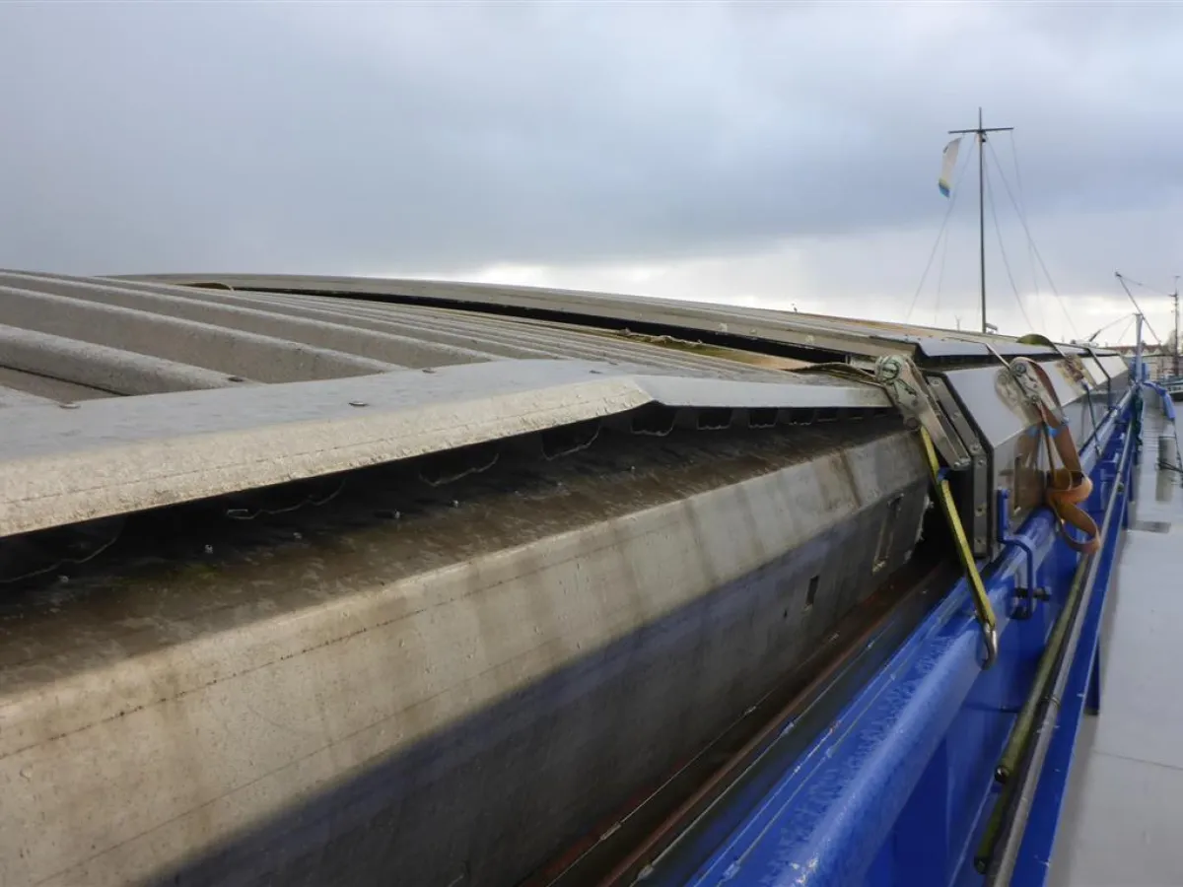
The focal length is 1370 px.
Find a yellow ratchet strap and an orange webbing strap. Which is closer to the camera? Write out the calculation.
Yellow ratchet strap: pixel (964, 551), depth ≈ 335.5 cm
Orange webbing strap: pixel (1069, 471), depth ≈ 458.9 cm
Compare the depths: 335.5 < 458.9
Closer: yellow ratchet strap
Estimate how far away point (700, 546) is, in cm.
287.1
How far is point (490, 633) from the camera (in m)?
2.445
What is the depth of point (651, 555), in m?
2.751
